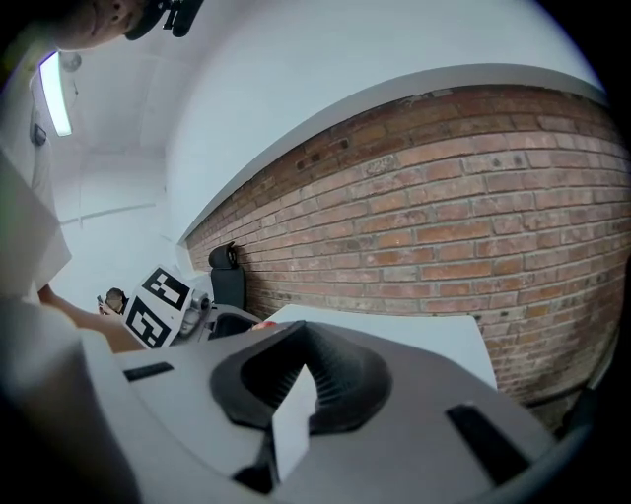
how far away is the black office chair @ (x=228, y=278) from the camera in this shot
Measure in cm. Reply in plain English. That's 83.3 centimetres.
